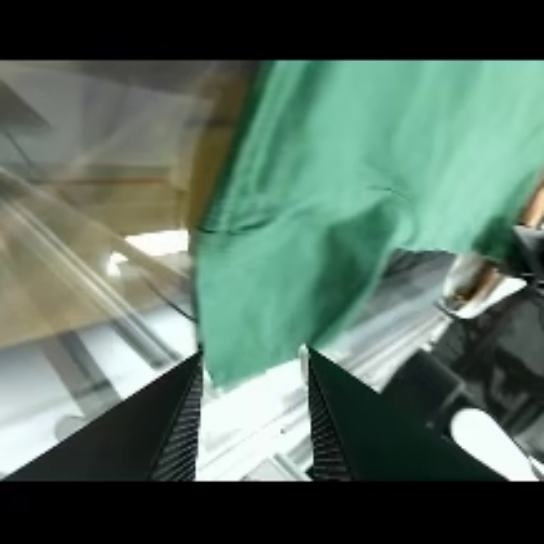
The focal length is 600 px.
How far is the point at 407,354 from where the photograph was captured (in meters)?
0.765

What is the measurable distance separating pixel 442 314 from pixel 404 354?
19.8 cm

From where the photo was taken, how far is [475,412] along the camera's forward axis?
738 millimetres

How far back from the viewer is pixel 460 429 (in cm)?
73.4

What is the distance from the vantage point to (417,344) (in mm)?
801

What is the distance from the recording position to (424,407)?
743 millimetres

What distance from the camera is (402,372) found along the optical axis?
0.760 metres

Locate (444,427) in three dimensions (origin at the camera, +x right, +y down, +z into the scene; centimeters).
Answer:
(21.3, 19.2, 74.7)

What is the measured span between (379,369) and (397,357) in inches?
1.94

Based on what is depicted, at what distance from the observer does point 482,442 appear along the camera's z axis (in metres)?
0.727

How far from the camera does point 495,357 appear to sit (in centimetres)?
178.3

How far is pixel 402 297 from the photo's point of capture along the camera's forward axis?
2.108 ft

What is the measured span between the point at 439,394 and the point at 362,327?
0.224 metres

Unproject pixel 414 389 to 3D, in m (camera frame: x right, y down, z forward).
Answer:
(0.177, 0.146, 0.751)

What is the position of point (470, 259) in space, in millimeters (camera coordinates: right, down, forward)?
(271, -17, 833)
